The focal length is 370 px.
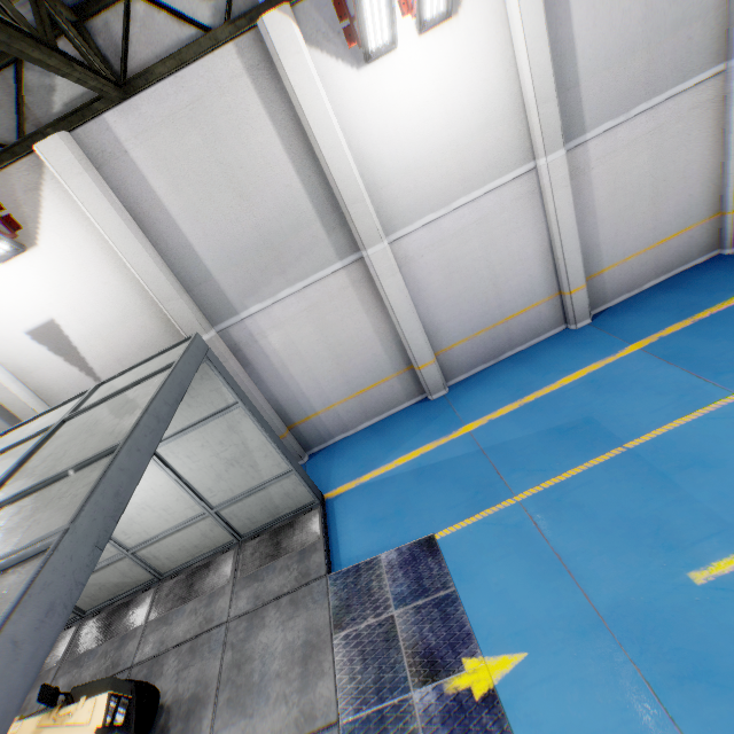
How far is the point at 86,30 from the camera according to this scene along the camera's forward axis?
5570 mm

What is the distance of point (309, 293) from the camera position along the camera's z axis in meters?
7.89

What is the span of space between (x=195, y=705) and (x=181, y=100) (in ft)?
31.7

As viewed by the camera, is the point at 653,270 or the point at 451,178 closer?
the point at 451,178

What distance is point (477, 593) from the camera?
5387mm

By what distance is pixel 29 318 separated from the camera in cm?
716

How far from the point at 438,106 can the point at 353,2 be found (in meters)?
2.10

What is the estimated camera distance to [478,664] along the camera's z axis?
4.71 metres

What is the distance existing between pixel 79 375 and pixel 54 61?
5781 mm

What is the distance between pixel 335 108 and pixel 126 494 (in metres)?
6.79

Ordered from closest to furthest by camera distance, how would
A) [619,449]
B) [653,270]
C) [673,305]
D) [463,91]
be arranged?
[619,449] → [463,91] → [673,305] → [653,270]

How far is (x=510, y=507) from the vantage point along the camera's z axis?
6.22 m

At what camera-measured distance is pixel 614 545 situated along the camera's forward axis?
5.14 metres

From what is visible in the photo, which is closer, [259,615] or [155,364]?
[155,364]

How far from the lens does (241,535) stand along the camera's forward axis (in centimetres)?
802

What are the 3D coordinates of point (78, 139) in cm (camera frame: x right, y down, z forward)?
(-480, -379, 611)

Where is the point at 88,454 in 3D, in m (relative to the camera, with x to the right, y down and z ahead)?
(-2.91, 0.92, 3.84)

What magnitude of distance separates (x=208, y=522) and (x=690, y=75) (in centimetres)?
1334

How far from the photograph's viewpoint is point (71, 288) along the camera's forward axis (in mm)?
7062

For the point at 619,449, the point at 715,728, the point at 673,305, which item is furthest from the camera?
the point at 673,305

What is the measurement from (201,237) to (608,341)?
902cm

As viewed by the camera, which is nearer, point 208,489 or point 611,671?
point 611,671

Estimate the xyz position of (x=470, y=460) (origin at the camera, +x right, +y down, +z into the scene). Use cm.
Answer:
(208, 188, 737)
